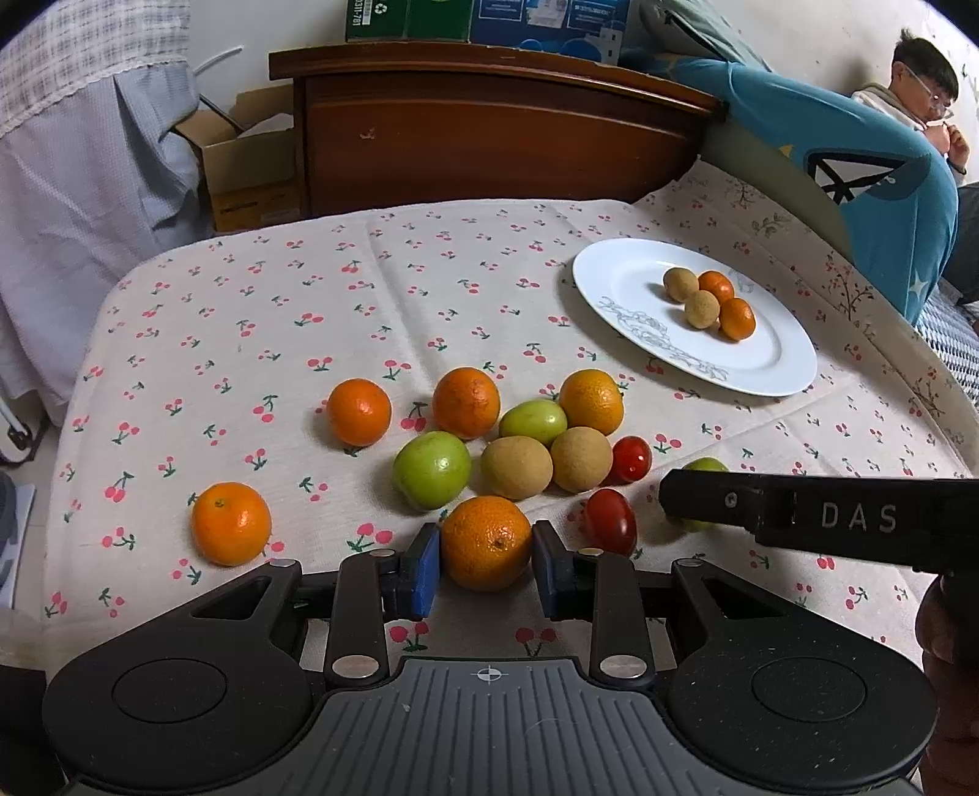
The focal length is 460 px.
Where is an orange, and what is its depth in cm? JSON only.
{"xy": [486, 541], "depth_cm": 13.6}
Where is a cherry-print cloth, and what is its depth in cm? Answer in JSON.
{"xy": [305, 305], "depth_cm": 27.2}
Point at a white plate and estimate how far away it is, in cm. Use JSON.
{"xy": [764, 362], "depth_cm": 28.7}
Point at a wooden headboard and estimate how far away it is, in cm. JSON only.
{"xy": [489, 141], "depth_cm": 40.4}
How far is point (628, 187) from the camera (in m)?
0.47
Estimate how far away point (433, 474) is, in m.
0.17
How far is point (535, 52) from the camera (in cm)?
32.4
